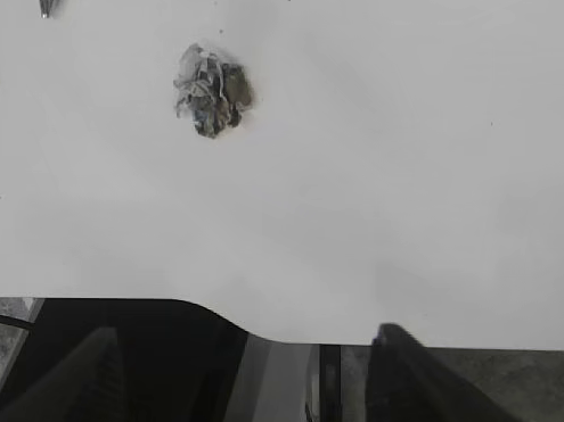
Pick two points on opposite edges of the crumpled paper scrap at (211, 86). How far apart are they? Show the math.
Real size ≈ 3.4 cm
Endpoints: (191, 118), (230, 59)
Size in pixels = √((230 - 191)² + (118 - 59)²) = 71 px
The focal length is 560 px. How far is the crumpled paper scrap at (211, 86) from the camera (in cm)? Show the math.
Distance from the camera = focal length × real size / size in pixels = 560 × 3.4 / 71 = 26.8 cm
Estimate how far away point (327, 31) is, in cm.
25.3
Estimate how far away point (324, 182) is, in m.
0.27
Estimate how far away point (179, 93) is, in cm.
27.1
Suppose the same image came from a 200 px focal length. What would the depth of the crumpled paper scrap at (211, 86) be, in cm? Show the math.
Distance from the camera = focal length × real size / size in pixels = 200 × 3.4 / 71 = 9.6 cm
